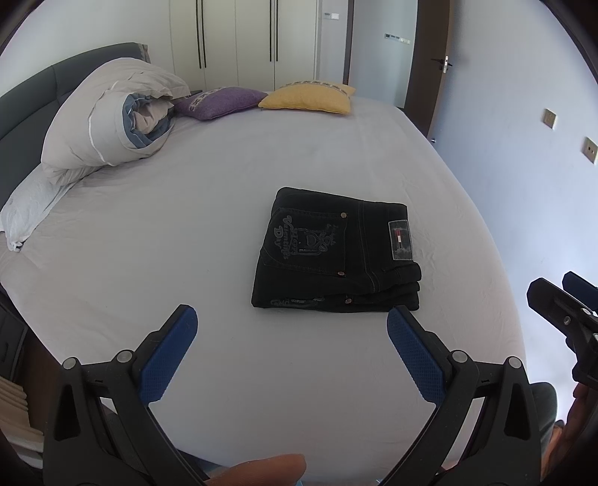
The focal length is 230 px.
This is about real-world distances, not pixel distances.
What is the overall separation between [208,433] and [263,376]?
0.329ft

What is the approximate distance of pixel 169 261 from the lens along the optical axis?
357mm

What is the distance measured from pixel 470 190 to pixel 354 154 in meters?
1.40

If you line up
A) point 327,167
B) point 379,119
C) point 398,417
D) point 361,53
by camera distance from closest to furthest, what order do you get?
point 398,417 < point 327,167 < point 379,119 < point 361,53

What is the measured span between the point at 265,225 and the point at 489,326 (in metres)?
0.43

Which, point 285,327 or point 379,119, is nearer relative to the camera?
point 285,327

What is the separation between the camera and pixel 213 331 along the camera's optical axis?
0.27 meters

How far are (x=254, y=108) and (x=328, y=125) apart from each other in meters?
0.43

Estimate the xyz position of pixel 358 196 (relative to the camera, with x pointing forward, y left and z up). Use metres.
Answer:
(0.471, -0.128, 0.105)

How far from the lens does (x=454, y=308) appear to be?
0.932 feet

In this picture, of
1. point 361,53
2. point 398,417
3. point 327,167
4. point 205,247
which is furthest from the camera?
point 361,53

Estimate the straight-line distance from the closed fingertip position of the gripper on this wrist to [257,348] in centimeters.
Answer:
16.5

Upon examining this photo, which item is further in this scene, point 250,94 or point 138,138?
point 250,94

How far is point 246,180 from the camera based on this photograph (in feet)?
1.71

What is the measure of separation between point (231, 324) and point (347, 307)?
0.503 ft

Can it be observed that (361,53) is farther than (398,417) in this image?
Yes

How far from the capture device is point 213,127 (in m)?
0.81

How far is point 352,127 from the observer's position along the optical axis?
777 mm

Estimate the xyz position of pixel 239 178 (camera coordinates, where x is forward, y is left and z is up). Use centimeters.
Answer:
(52.9, 13.9, 16.4)

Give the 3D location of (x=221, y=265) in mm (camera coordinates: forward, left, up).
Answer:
(352, 121, -31)

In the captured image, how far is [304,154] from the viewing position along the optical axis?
60.3cm

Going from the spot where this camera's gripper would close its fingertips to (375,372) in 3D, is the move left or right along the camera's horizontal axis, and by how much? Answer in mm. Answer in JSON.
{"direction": "right", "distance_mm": 93}

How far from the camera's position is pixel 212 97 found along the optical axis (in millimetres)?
888

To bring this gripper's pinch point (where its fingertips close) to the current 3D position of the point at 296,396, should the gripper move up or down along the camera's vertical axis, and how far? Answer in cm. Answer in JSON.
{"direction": "down", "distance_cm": 13.4}

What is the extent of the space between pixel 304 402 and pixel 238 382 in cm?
7.9

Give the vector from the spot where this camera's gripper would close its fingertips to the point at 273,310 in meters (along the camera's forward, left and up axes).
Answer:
(0.166, 0.031, -0.049)

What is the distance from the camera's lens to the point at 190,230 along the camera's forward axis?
0.41 m
